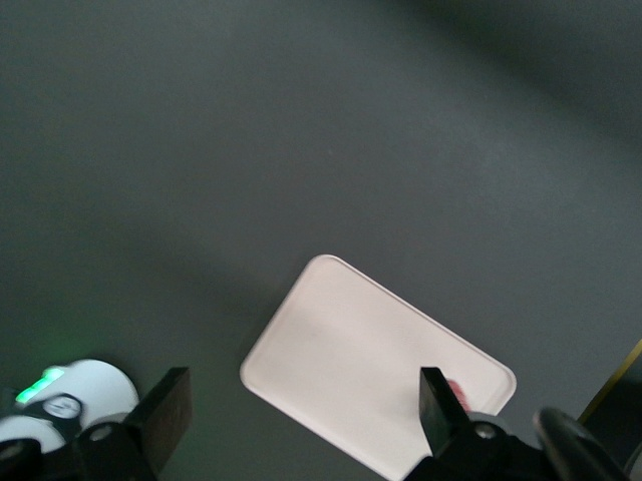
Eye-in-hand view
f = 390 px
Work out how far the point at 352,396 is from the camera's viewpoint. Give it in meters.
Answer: 0.611
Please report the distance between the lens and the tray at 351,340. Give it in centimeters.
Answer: 60.1
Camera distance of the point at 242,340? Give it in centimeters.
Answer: 61.4
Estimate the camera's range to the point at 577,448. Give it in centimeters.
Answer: 8.6
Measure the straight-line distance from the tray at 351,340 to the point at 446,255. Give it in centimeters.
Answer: 19.5
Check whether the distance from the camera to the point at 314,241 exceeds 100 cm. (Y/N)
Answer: N
